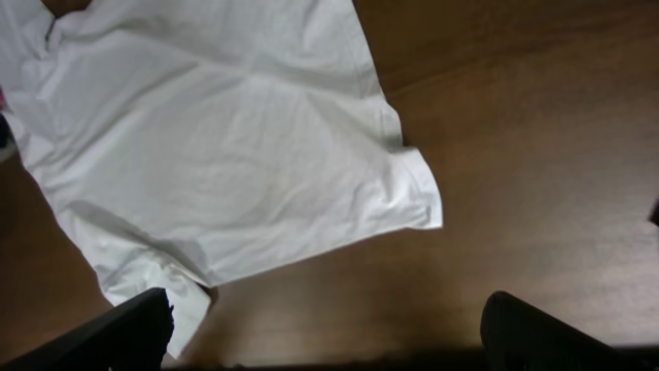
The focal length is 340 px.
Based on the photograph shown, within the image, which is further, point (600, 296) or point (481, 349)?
point (481, 349)

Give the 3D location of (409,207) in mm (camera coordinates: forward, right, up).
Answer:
(373, 92, -26)

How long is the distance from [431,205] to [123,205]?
1.503 feet

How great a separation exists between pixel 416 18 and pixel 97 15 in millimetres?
429

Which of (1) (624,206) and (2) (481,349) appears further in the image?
(2) (481,349)

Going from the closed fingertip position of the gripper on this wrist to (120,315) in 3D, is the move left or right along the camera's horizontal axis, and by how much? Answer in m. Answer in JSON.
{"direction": "left", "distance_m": 0.045}

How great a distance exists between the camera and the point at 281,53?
15.25 inches

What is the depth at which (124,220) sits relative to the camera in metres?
0.52

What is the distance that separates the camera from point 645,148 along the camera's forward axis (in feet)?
0.98

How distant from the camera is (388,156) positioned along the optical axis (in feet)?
1.18

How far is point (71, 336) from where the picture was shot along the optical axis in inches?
2.54

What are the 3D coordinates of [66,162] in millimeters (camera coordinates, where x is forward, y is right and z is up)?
(526, -414, 35)

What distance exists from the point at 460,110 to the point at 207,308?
439 millimetres

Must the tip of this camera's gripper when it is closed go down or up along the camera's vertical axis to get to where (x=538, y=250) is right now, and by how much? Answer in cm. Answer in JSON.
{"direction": "down", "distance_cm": 3.4}

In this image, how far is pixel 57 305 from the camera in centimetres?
62.4

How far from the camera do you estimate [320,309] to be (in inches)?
17.43

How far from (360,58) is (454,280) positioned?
0.27 metres

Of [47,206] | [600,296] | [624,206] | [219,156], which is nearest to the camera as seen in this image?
[624,206]

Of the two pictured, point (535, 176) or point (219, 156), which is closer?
point (535, 176)

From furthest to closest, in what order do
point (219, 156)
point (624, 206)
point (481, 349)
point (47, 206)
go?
point (47, 206), point (219, 156), point (481, 349), point (624, 206)

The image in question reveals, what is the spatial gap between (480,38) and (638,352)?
13.85 inches

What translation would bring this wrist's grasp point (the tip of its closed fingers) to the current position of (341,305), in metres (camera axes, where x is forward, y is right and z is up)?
(0.337, 0.019, -0.122)

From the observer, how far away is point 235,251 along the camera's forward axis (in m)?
0.47

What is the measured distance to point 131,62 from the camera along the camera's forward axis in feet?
1.50

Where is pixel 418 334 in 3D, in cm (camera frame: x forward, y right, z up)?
(40.6, 11.2, -18.3)

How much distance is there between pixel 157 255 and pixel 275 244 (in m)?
0.20

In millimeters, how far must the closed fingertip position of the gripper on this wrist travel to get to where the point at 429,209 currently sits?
291
